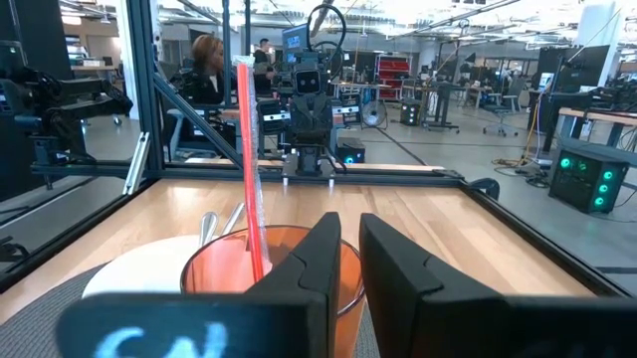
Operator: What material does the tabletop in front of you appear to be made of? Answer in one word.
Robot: Wood
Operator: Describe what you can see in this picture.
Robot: Your dark gripper is reaching toward a reddish-orange container holding a red stick-like item in clear wrapping and some silver utensils, next to a white plate on a wooden table, with another robot arm, people and equipment in a large workspace behind.
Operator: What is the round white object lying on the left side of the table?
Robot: A white plate
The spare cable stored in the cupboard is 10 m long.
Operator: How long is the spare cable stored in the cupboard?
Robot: The spare cable is 10 m long.
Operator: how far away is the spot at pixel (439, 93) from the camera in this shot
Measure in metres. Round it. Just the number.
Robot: 4.8
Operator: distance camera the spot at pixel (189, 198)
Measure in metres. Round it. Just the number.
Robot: 0.7
